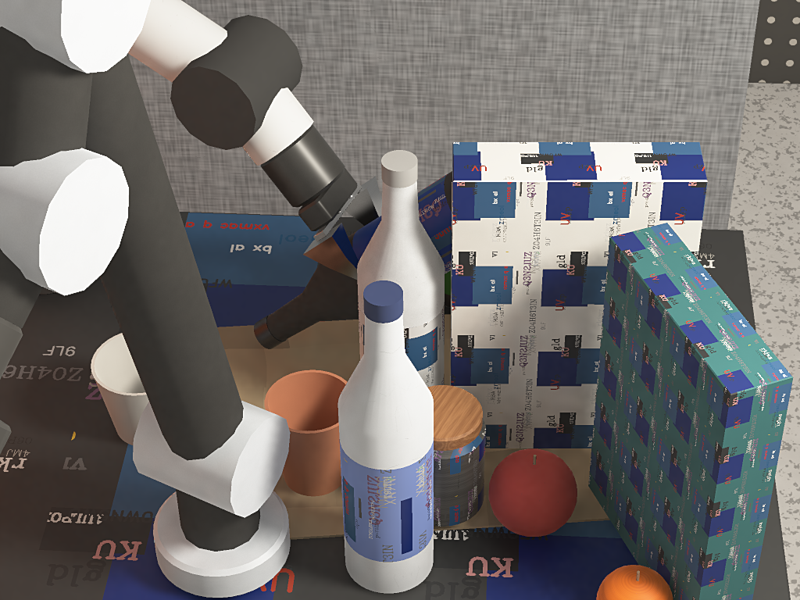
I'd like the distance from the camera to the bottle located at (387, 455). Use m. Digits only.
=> 1.38
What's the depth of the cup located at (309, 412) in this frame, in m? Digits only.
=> 1.58
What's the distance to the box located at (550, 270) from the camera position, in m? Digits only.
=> 1.47
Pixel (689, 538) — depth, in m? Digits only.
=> 1.38
